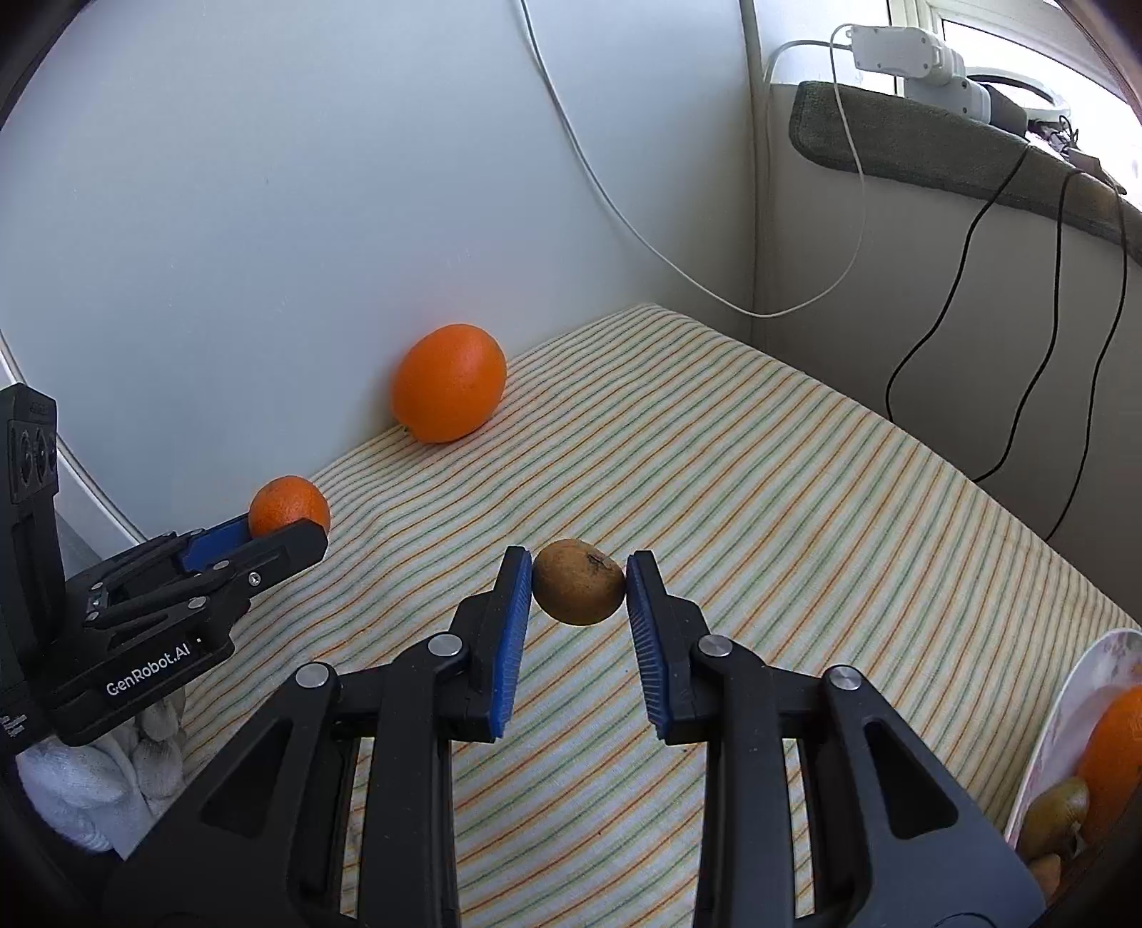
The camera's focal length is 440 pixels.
Determine the physical width of the brown kiwi-like fruit located at (577, 584). Report lengths in centimetres. A rough figure will do.
3

Determine the physical width of the orange fruit located at (450, 381). Report lengths in centimetres. A rough figure will do.
7

